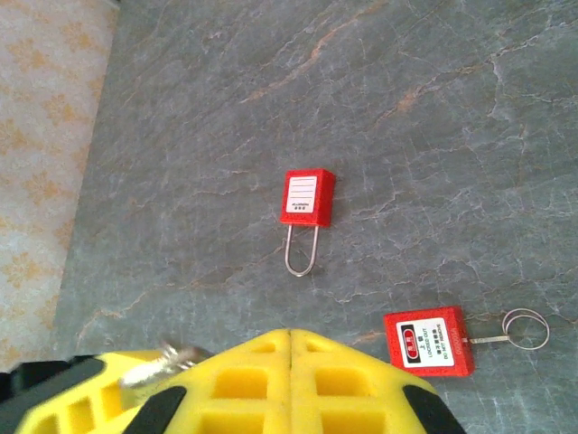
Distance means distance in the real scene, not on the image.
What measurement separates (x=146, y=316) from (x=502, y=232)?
1.242 feet

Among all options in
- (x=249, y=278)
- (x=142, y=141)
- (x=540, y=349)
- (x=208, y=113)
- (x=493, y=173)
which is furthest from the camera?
(x=142, y=141)

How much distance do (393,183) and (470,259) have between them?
2.98 inches

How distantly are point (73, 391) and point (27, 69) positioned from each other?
0.670 metres

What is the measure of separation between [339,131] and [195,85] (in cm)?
23.1

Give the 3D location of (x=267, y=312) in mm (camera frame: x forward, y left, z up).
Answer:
(312, 22, -87)

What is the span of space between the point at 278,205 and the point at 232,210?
5.9cm

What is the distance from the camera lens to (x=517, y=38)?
231 mm

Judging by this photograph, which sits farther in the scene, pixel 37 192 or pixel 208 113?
pixel 37 192

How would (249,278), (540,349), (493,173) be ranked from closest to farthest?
(540,349) < (493,173) < (249,278)

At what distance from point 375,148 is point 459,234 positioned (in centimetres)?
9.2

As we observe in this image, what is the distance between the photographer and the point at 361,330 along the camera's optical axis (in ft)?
0.849

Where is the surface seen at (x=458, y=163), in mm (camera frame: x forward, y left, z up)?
(240, -113, 35)

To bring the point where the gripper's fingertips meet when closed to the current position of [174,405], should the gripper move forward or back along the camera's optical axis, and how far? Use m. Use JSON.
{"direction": "back", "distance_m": 0.035}

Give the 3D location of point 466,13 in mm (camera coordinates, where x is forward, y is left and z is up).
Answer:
(254, -126, 146)

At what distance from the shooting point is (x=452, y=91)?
0.250m

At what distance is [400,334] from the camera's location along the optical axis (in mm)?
222

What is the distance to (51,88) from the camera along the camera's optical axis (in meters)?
0.609

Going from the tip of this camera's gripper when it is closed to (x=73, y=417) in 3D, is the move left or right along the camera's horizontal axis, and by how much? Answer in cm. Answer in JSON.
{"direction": "left", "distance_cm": 6.7}

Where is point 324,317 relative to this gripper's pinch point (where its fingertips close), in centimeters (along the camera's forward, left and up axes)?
(18.5, -2.5, -4.6)

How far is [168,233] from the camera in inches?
16.44

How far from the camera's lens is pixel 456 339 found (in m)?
0.203

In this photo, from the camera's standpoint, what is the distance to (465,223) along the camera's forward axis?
23.0 cm

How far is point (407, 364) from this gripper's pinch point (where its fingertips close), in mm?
154

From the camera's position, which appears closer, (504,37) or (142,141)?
(504,37)

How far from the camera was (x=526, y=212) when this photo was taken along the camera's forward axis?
0.211m

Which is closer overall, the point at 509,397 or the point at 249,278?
the point at 509,397
